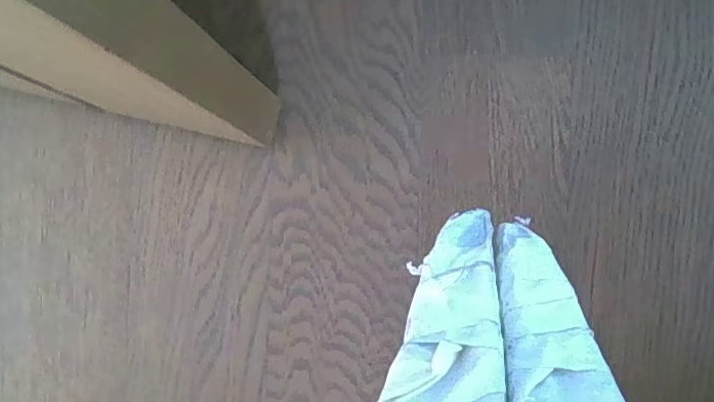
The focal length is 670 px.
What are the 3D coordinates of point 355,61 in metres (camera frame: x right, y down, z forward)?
(0.001, -0.122, 0.610)

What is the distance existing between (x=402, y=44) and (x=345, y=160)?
0.11m

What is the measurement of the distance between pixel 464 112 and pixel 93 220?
34.5 centimetres

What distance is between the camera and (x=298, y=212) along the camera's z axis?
602 mm

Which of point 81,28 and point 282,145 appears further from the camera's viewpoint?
point 282,145

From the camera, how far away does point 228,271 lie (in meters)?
0.60

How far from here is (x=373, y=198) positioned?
1.952ft

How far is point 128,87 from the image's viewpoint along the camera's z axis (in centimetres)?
45.2

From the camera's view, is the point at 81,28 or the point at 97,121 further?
the point at 97,121

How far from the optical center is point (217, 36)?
62.9 centimetres

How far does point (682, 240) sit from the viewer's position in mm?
555

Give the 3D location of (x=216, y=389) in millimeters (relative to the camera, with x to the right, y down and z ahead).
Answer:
(-124, 168, 597)

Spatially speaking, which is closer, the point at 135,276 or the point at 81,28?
the point at 81,28

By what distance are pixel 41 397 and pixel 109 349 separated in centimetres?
7.8

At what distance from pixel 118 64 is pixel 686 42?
1.514ft

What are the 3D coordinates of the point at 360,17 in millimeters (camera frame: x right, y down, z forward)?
(4, -161, 614)

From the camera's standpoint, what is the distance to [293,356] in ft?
1.94

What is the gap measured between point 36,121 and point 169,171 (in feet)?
0.43

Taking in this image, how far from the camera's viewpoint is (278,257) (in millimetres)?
600

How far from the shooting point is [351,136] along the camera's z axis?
0.60 metres

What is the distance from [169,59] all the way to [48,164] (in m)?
0.29
